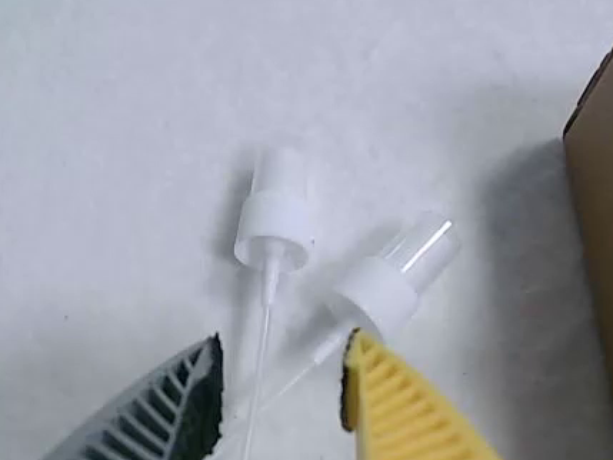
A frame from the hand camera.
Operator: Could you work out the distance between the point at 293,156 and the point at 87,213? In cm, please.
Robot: Somewhere around 8.1 centimetres.
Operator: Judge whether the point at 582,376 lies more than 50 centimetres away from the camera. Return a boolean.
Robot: false
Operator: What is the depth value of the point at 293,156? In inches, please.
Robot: Roughly 9.1 inches.
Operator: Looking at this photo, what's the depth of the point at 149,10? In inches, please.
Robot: Somewhere near 11.2 inches.
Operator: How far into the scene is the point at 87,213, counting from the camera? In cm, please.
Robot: It's 24.0 centimetres away.
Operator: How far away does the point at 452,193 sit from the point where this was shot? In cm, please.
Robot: I'd say 24.3 centimetres.
